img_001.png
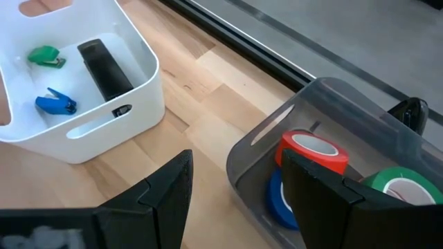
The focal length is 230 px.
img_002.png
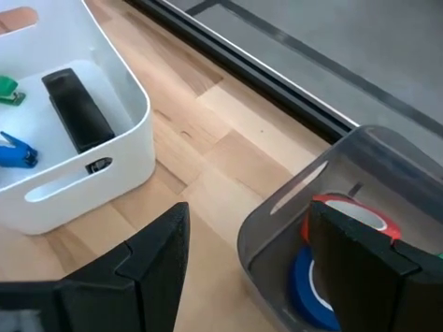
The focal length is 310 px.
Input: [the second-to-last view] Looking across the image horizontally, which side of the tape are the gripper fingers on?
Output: left
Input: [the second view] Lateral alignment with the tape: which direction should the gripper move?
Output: right
